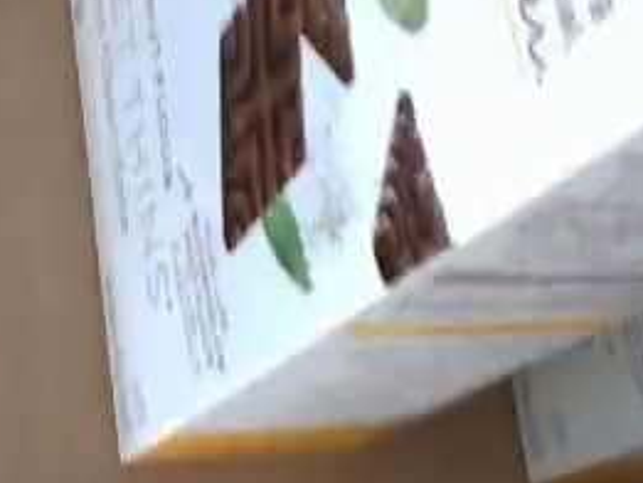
Input: Tell me the distance between the surface at column 538, row 235 and the surface at column 424, row 146. Round it. Say it as you would aloud.
Output: Two centimetres
Input: What's the depth of the surface at column 518, row 385 in this frame? Round it. Say it as you would aloud.
Output: Thirty-three centimetres
Input: Let me check the distance from the surface at column 518, row 385 to the surface at column 284, row 178. Round it. Say it as you would aloud.
Output: Thirteen centimetres
Input: Estimate depth: the surface at column 284, row 178. Round it. Say it as you would aloud.
Output: Twenty-two centimetres
Input: In terms of distance from the camera, does the surface at column 237, row 471 exceed the surface at column 614, row 304?
Output: Yes
Input: Looking at this photo, would you say the surface at column 622, row 163 is nearer to the camera than the surface at column 424, row 146?
Output: Yes
Input: Let me check the distance from the surface at column 614, row 304 to the surface at column 622, row 163. Round it. Say it as you would aloud.
Output: Six centimetres
